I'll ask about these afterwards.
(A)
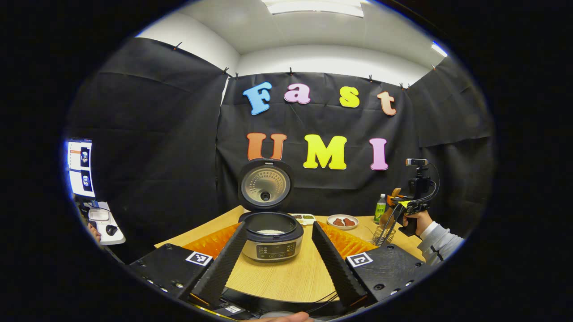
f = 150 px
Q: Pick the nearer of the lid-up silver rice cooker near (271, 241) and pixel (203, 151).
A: The lid-up silver rice cooker near (271, 241)
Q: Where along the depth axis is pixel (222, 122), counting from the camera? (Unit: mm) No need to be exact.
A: 1123 mm
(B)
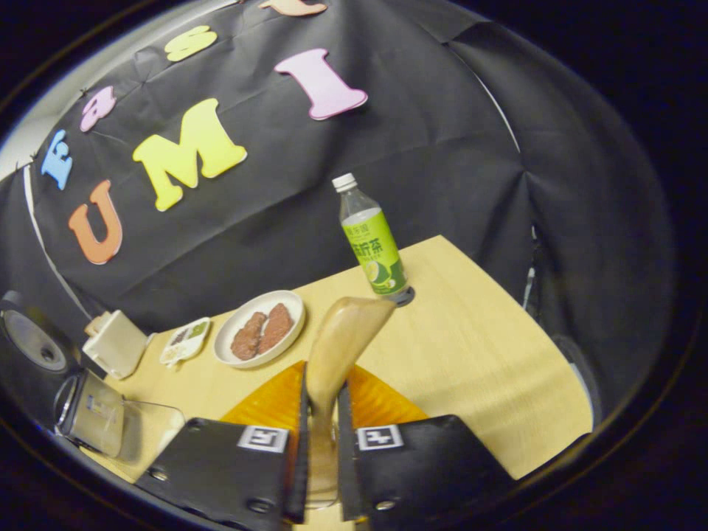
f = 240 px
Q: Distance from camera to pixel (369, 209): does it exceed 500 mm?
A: No
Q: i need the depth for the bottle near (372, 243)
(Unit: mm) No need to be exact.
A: 334 mm
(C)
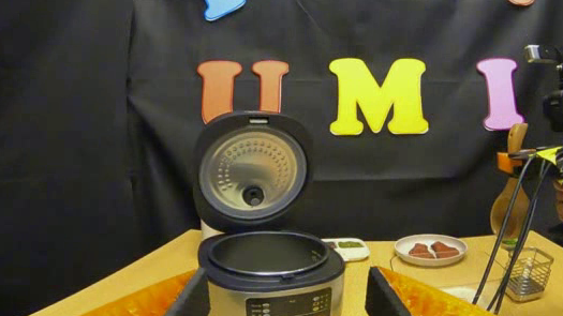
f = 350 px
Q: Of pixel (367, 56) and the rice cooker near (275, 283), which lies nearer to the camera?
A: The rice cooker near (275, 283)
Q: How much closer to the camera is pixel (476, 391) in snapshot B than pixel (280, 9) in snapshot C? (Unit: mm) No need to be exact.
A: 964 mm
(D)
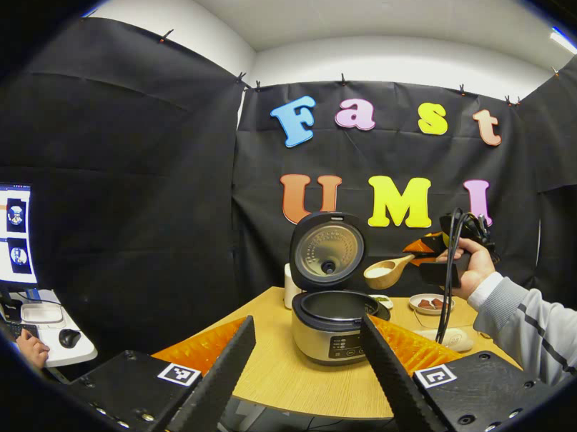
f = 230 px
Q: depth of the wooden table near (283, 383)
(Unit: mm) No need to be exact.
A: 358 mm
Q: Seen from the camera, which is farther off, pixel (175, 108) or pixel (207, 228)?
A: Pixel (207, 228)
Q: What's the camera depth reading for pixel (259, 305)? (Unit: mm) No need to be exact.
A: 834 mm
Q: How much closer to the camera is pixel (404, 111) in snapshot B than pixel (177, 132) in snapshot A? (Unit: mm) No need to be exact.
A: 263 mm
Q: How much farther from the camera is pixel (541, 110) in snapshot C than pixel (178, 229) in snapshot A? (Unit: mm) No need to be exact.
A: 271 mm
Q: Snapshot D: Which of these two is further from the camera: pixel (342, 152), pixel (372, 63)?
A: Pixel (372, 63)
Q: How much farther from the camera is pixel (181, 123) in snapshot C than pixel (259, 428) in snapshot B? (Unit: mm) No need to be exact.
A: 1126 mm
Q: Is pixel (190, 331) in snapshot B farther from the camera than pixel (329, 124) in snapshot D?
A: No
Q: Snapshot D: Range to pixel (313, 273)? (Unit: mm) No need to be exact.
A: 623 mm
